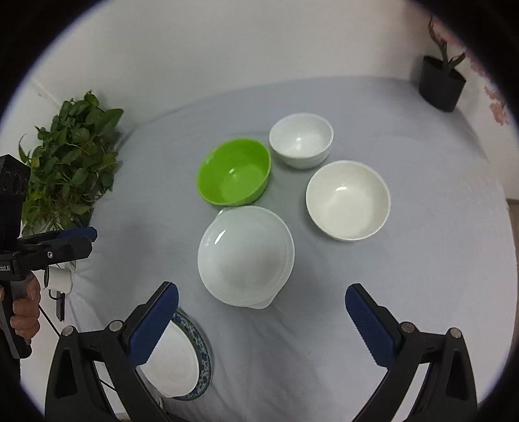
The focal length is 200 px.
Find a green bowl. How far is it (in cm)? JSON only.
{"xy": [233, 175], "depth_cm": 32.5}
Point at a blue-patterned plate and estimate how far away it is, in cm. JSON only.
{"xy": [179, 318], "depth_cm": 25.1}
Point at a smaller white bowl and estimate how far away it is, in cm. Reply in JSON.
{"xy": [301, 138], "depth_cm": 31.0}
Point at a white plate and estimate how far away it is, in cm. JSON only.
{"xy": [172, 368], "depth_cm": 23.4}
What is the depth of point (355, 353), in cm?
19.0
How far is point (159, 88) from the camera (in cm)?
41.7
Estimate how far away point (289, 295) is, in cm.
24.2
